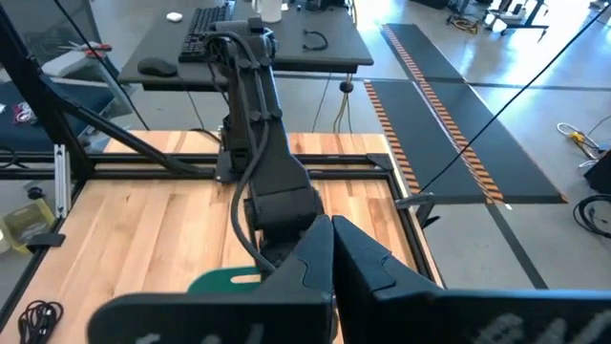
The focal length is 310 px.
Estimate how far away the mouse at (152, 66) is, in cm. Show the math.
Real size ≈ 11.7 cm
Edges: (137, 64), (176, 69)
Size in the image = sqrt((176 - 137)^2 + (69 - 64)^2) = 39 px
Distance = focal length * real size / size in the image = 310 * 11.7 / 39 = 93.0 cm
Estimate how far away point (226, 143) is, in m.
0.686
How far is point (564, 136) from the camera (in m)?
2.611
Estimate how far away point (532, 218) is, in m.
1.886
